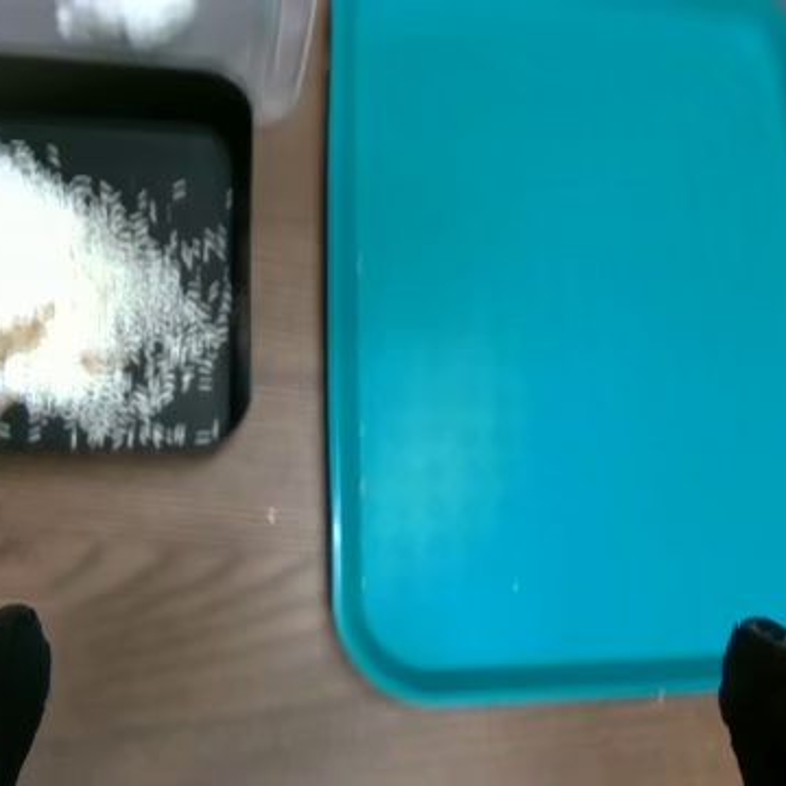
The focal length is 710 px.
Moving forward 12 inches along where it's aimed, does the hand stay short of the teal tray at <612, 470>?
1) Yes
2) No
2)

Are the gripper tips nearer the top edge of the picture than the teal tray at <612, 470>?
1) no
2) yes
1)

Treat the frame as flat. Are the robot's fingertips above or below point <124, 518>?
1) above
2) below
2)

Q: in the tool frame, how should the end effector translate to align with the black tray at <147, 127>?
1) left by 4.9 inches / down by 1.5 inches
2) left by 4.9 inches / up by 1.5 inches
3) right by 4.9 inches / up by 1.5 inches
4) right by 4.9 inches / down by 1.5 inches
2)

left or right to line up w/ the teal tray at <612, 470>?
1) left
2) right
2)

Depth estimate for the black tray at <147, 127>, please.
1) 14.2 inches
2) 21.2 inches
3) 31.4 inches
1)

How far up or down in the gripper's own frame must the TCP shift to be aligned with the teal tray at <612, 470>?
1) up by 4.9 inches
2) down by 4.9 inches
2)

